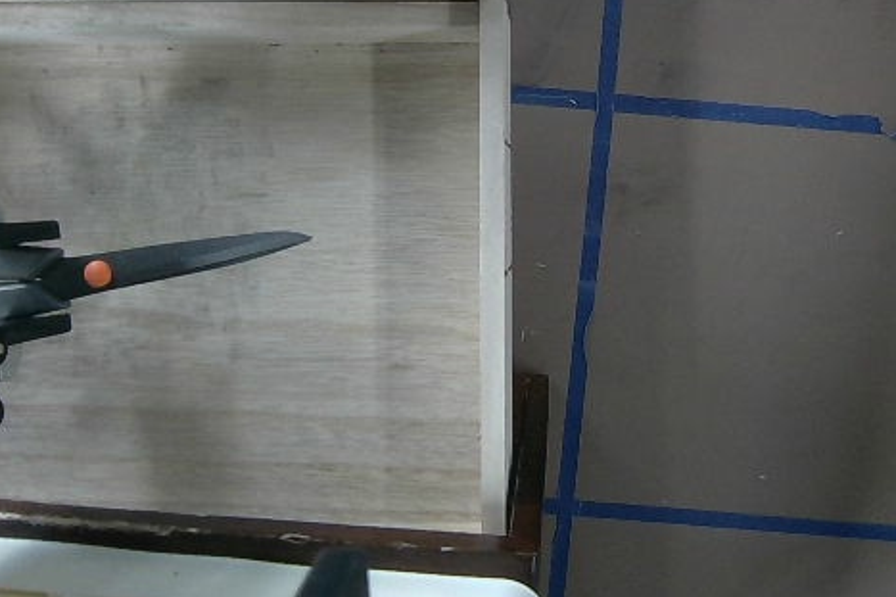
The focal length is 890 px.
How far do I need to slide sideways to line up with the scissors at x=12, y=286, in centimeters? It's 21.0cm left.
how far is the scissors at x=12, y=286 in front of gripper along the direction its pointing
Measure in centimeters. 15.9cm more.
